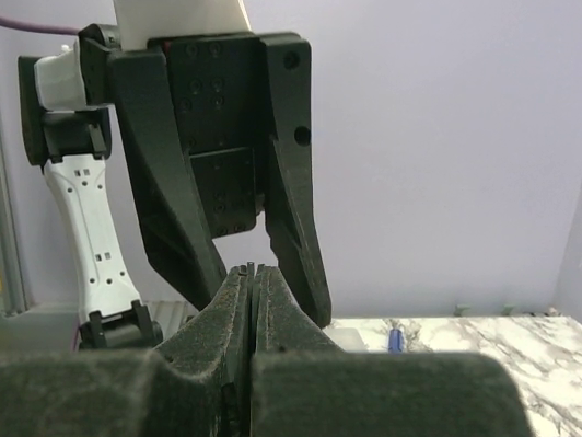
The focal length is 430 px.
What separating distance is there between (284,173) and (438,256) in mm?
720

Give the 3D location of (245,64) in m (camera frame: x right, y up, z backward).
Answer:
(-0.020, 0.068, -0.188)

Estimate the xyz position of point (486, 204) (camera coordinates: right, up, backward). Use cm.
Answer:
(36.7, 2.7, -81.5)

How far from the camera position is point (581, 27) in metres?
0.736

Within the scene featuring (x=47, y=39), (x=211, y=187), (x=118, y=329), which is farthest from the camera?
(x=47, y=39)

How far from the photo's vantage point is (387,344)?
71.2 cm

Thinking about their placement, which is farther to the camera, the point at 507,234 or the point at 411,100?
the point at 507,234

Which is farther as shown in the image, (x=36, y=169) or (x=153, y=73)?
(x=36, y=169)

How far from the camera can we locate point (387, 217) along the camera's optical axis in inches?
31.50

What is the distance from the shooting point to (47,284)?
764 mm

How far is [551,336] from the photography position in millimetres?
758

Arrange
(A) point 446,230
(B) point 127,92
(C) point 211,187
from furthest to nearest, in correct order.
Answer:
(A) point 446,230 > (C) point 211,187 > (B) point 127,92

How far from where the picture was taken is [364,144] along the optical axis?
2.476 ft

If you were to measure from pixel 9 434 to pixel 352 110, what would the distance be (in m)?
0.745

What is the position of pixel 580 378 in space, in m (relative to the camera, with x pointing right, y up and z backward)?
(0.434, -0.240, -0.650)

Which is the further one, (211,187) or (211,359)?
(211,187)

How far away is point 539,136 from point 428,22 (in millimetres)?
296

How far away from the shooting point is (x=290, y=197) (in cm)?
18.0

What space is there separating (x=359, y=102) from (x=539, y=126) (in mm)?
338

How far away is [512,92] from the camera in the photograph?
758 mm

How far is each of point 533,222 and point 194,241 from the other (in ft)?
2.765

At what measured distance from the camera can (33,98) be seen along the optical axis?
0.464 m

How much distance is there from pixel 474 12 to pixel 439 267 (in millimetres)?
455
